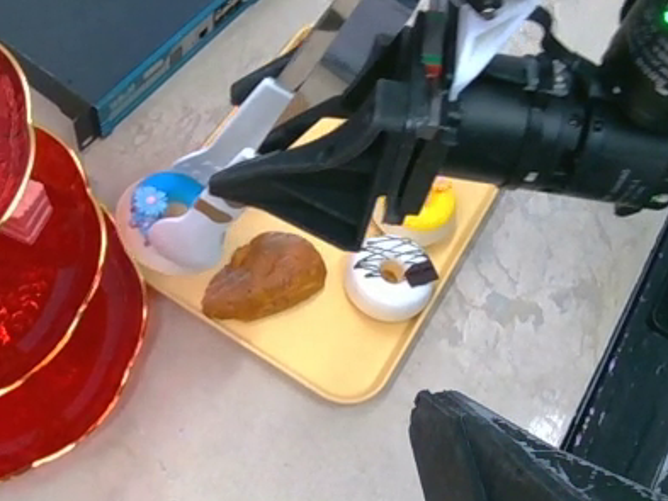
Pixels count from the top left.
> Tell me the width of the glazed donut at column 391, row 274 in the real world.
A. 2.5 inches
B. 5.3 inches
A
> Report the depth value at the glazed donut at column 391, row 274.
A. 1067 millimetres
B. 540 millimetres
B
